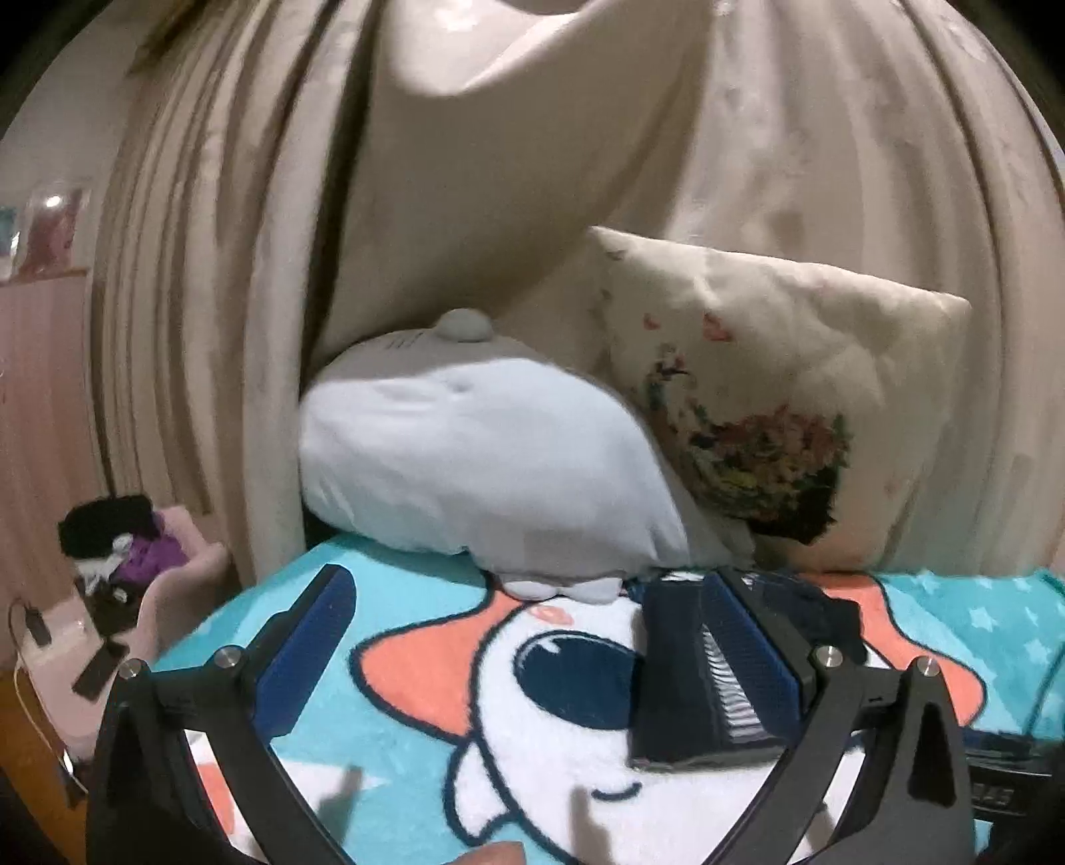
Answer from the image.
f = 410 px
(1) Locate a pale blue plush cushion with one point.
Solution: column 480, row 466
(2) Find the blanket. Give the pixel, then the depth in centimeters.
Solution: column 426, row 673, 22.9 centimeters
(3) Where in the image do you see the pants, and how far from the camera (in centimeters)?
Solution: column 693, row 679, 19.3 centimeters
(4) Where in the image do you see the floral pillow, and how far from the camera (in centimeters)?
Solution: column 766, row 413, 28.5 centimeters
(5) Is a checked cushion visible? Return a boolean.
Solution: false
